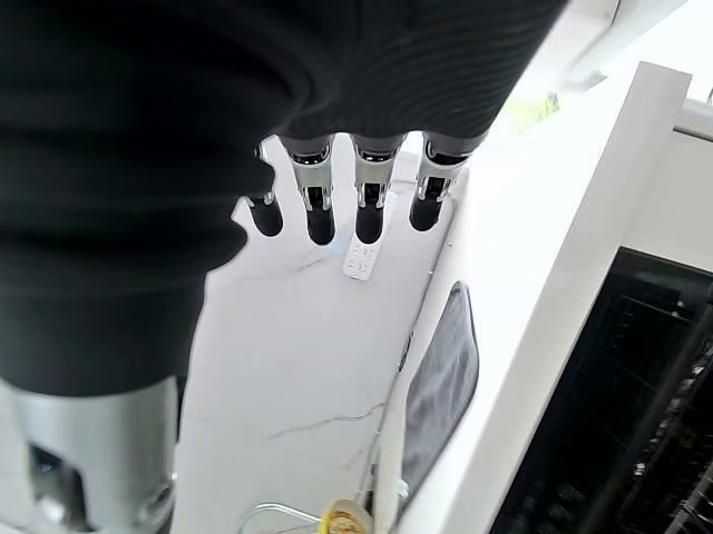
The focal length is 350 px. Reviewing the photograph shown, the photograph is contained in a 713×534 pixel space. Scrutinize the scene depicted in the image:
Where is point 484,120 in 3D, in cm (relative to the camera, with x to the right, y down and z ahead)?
(3.3, -3.8, 8.1)

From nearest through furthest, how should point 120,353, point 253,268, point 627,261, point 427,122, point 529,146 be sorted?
point 120,353 < point 427,122 < point 627,261 < point 529,146 < point 253,268

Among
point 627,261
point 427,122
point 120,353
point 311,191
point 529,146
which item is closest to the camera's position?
point 120,353

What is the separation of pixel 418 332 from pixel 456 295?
274 mm

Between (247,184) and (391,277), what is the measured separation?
2.610 feet

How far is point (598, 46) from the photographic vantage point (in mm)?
440

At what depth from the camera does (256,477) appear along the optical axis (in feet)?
3.301

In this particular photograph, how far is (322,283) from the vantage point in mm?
868

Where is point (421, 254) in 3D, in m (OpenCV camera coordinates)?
(0.191, -0.070, 0.821)

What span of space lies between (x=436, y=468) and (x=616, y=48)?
21.53 inches

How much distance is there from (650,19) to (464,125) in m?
0.465

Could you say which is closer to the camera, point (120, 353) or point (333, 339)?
point (120, 353)

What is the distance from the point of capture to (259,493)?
101.9 cm

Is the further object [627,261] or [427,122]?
[627,261]

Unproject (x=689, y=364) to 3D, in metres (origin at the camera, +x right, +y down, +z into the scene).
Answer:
(0.309, 0.072, 0.307)

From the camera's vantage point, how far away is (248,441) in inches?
38.57

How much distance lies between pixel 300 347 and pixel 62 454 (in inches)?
34.41

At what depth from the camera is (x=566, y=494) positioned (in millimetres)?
353

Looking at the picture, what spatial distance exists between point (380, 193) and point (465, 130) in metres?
0.073

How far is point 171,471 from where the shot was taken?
0.223ft

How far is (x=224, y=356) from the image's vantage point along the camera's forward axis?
0.933 m

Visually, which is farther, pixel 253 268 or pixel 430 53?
pixel 253 268

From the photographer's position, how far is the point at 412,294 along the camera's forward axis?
33.27 inches
